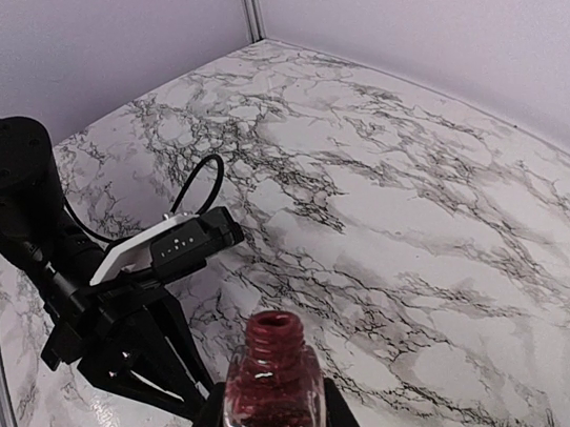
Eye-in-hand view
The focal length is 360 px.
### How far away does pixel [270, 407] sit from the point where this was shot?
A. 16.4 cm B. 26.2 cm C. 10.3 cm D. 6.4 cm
D. 6.4 cm

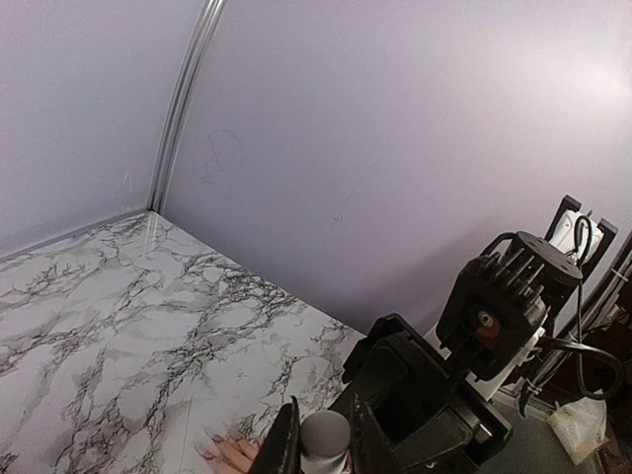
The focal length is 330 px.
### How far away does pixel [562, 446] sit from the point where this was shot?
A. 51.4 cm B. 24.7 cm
A. 51.4 cm

